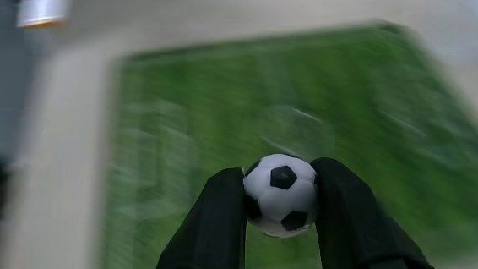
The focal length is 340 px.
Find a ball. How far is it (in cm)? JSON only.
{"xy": [280, 195], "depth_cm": 8.3}
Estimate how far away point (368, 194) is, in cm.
7.5
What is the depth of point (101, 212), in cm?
17.8
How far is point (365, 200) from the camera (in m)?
0.07
